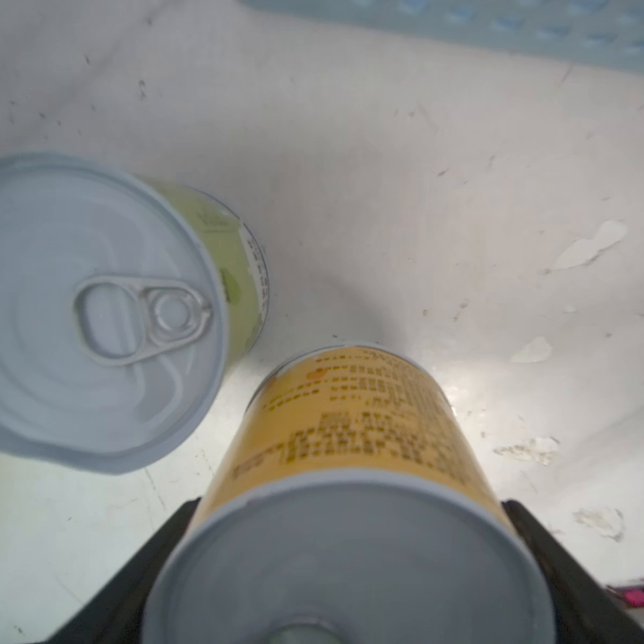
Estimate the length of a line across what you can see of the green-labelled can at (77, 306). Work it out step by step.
Physical size ≈ 7.1 cm
Edge pixels: (37, 459), (114, 172)
Size in pixels = √((114 - 37)² + (459 - 172)²) = 297 px
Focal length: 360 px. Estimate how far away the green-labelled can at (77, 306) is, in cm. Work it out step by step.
Depth = focal length · physical size / size in pixels = 360 · 7.1 / 297 = 8.6 cm
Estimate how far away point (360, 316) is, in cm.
15.2
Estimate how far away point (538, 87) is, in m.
0.137
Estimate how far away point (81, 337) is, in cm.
8.8
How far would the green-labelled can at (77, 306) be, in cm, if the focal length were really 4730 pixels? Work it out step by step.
Depth = focal length · physical size / size in pixels = 4730 · 7.1 / 297 = 113.1 cm
